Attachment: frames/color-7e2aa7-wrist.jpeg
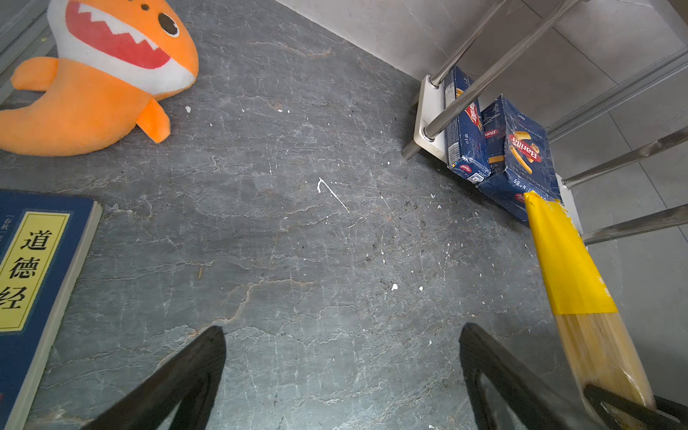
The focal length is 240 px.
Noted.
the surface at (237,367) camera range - 25 cm.
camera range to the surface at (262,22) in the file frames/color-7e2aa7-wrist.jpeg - 46 cm.
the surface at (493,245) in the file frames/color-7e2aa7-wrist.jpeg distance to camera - 51 cm.
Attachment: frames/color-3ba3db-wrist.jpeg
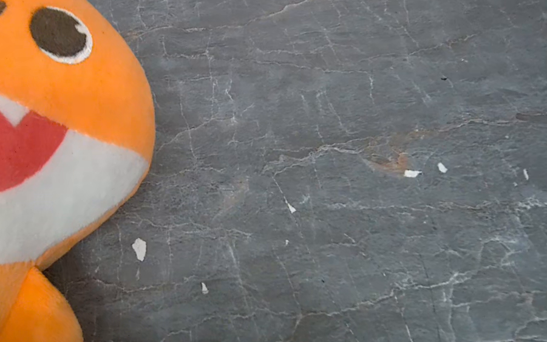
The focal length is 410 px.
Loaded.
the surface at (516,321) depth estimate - 17 cm.
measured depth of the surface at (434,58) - 26 cm.
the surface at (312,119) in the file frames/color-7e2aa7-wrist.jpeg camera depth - 42 cm.
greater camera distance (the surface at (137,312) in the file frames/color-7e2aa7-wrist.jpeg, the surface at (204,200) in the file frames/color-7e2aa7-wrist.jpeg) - The surface at (204,200) in the file frames/color-7e2aa7-wrist.jpeg.
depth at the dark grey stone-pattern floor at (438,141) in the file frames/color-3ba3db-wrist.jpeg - 22 cm.
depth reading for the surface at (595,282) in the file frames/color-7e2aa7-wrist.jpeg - 29 cm.
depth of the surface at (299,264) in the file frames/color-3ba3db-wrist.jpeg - 18 cm.
